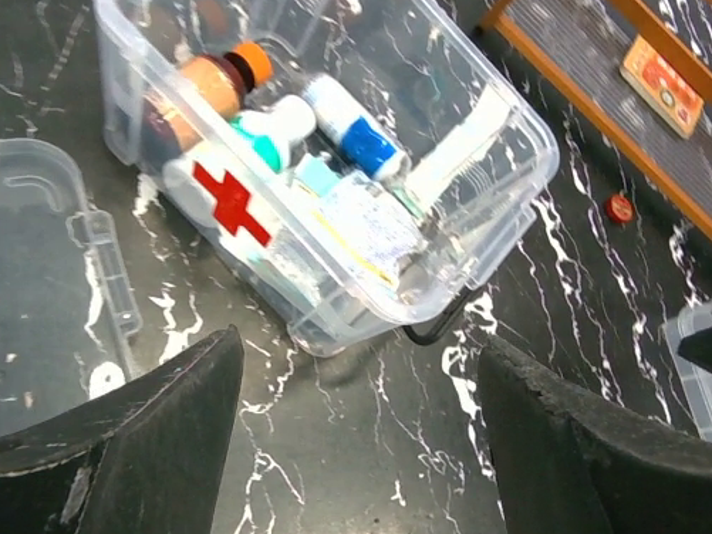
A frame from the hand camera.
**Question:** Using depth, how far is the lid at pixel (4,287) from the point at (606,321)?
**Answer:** Approximately 433 mm.

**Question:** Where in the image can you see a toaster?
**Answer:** Not in frame.

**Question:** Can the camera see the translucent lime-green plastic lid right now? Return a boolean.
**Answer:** False

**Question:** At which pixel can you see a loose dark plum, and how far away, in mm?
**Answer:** Not found.

